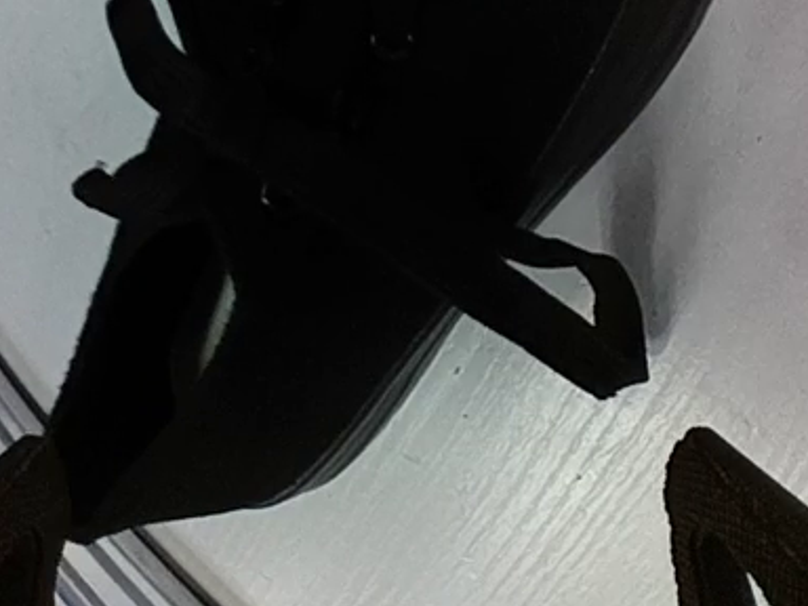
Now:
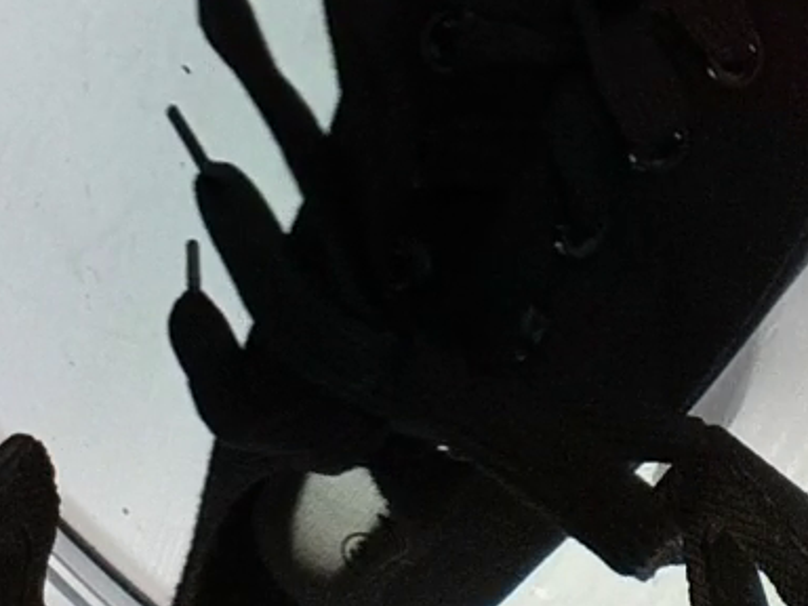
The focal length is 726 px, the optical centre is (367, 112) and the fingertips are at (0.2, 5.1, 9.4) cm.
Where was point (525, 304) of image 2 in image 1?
[335, 86]
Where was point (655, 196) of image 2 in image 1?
[451, 17]
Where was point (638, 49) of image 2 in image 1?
out of view
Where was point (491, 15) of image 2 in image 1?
out of view
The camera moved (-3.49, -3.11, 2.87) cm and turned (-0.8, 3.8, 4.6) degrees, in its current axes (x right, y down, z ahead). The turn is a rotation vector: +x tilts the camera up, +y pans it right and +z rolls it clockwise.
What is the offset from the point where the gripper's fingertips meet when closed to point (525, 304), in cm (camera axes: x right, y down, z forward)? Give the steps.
Match in image 1: (335, 86)
Lens distortion: small
Corrected for the turn = (335, 86) rotated by (0.8, -3.8, -4.6) degrees = (284, 80)
Shift in x = 284 - 525 = -241 px
Pixels from centre = 284 - 367 = -83 px
Depth = (focal length × move right - pixels from centre × move ahead) / shift = (726 × (-3.49) - (-83) × 2.87) / (-241) = (-2533.74 - (-238.21)) / (-241) = -2295.53 / (-241) = 9.5 cm
Right of the camera = (x - centre x) × depth / focal length = (525 - 367) × 9.5 / 726 = 2.1 cm
Down from the camera = (y - centre y) × depth / focal length = (304 - 112) × 9.5 / 726 = 2.5 cm
From the fingertips = (right, down, depth) - fingertips = (2.1, 2.5, 9.5) - (0.2, 5.1, 9.4) = (1.9, -2.6, 0.1) cm
Would the fingertips close on that exact spot? no
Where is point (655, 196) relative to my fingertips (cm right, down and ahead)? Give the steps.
Match in image 1: (451, 17)
Lens distortion: large, but it mostly cancels out here
Corrected for the turn = (451, 17) rotated by (0.8, -3.8, -4.6) degrees = (394, 3)
Shift in x = 394 - 655 = -261 px
Pixels from centre = 394 - 367 = 27 px
Depth = (focal length × move right - pixels from centre × move ahead) / shift = (726 × (-3.49) - 27 × 2.87) / (-261) = (-2533.74 - 77.49) / (-261) = -2611.23 / (-261) = 10.0 cm
Right of the camera ≈ 4.2 cm
Down from the camera ≈ 1.2 cm
From the fingertips = (right, down, depth) - fingertips = (4.2, 1.2, 10.0) - (0.2, 5.1, 9.4) = (4.0, -3.9, 0.6) cm
Would the fingertips close on that exact spot? no
